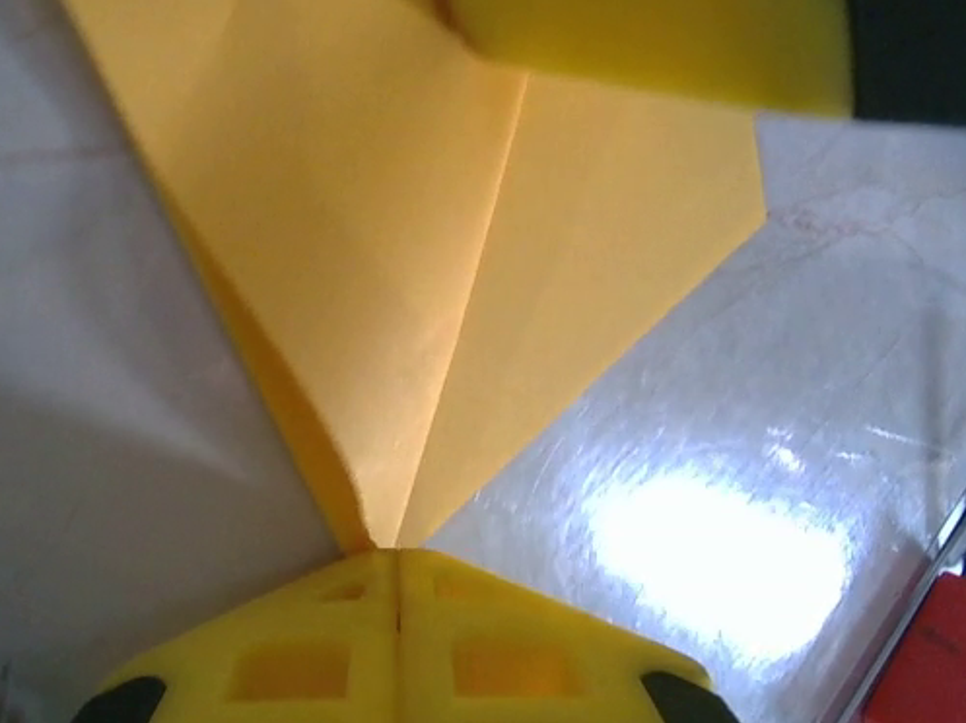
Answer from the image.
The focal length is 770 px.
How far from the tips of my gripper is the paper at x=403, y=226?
4 cm
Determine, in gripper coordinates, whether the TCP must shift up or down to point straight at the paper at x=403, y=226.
up
